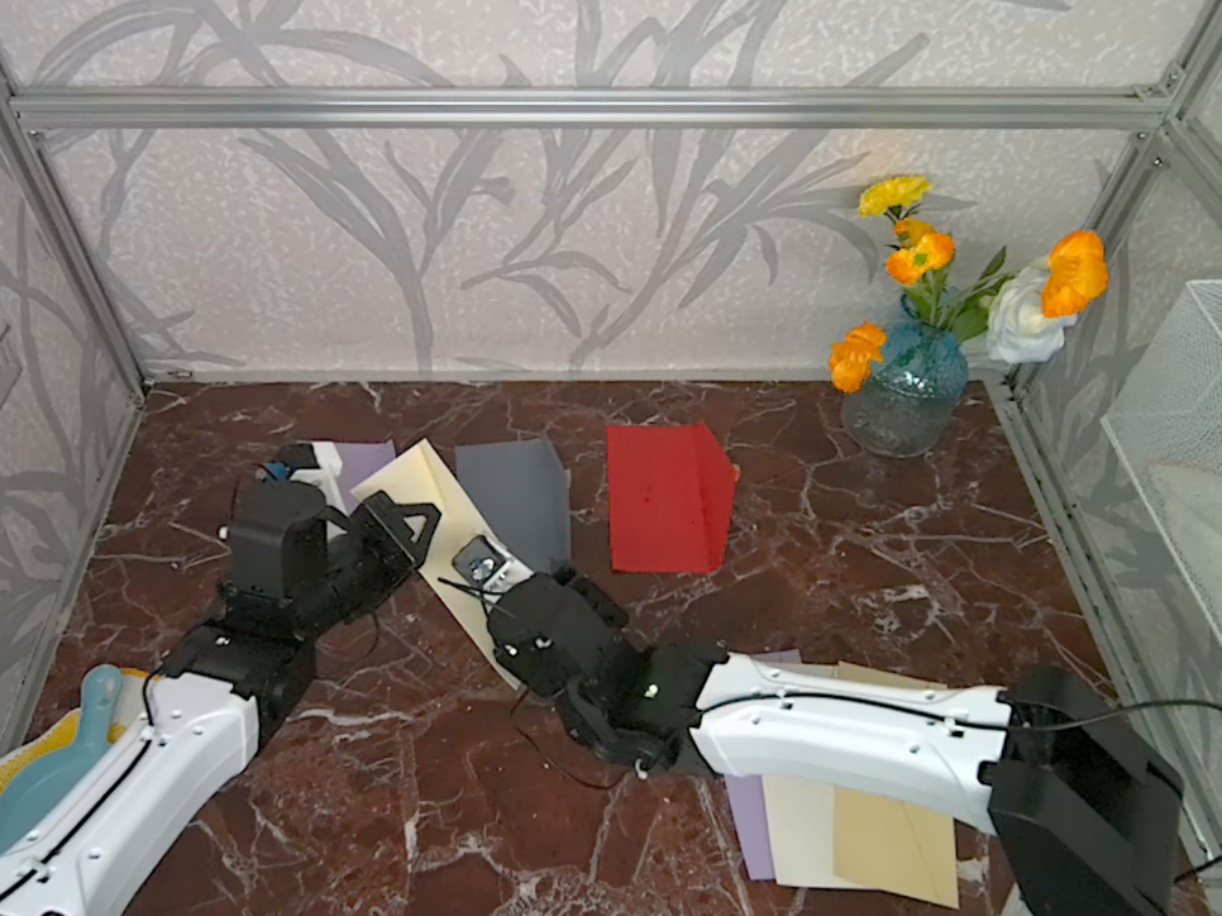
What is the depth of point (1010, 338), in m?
0.838
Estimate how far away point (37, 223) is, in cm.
104.0
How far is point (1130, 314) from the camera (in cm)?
107.1
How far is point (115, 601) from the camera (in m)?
1.024
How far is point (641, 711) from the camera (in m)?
0.602
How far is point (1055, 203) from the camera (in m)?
1.076
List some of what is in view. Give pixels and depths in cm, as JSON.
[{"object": "pale yellow envelope", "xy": [414, 480], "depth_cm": 84.6}, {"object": "grey envelope with gold seal", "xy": [521, 491], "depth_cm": 112.0}, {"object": "red envelope", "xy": [672, 487], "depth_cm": 112.3}, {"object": "lilac envelope with gold seal", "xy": [353, 472], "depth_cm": 79.1}, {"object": "horizontal aluminium frame bar", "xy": [37, 113], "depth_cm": 95.0}, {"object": "tan kraft envelope", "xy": [912, 848], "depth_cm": 84.9}]
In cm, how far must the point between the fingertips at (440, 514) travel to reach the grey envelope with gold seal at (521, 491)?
30.2
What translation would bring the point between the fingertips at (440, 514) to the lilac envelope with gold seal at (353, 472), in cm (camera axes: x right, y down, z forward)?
-7.1, -3.8, -3.4
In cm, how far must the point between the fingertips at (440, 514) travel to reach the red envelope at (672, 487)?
38.8
